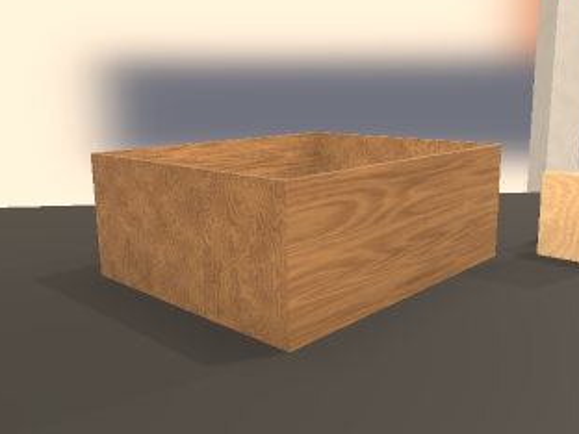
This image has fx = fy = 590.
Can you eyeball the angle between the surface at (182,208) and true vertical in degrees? 0°
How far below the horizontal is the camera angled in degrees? 13°
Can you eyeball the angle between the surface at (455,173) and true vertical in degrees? 0°
